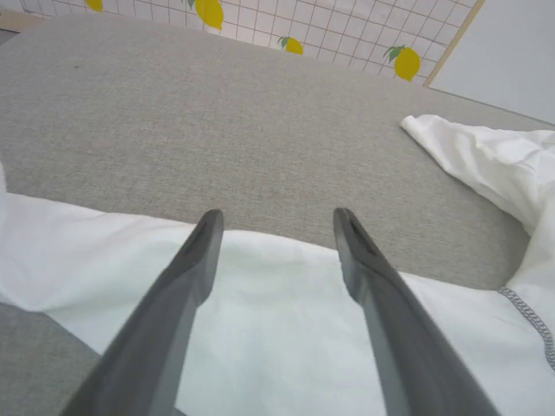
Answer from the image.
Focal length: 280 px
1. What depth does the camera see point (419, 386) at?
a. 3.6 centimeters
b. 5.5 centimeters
b
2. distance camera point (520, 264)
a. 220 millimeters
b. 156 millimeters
a
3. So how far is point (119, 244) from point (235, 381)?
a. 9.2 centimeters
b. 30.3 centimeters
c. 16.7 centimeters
a
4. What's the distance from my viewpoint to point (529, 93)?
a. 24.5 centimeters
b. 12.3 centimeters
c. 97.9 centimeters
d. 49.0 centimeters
c
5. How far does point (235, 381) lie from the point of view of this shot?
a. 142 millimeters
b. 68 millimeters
a
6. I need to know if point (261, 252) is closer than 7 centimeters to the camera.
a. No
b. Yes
a
